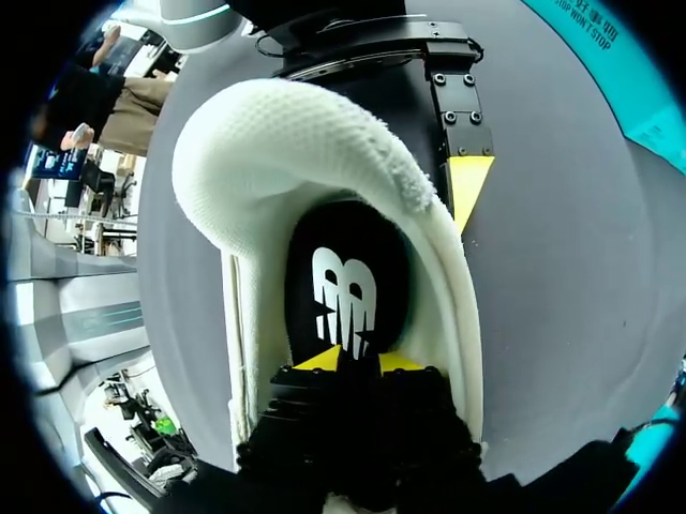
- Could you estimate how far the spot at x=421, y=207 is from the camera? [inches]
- The spot at x=421, y=207 sits about 2.3 inches away.
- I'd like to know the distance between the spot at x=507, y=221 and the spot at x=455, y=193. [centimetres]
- Close to 5.5 centimetres.
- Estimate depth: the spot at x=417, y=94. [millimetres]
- Looks like 119 millimetres.
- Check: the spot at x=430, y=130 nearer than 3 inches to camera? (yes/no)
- no
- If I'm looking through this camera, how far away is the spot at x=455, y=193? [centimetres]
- 8.2 centimetres from the camera.
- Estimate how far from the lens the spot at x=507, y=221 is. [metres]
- I'd estimate 0.110 metres.
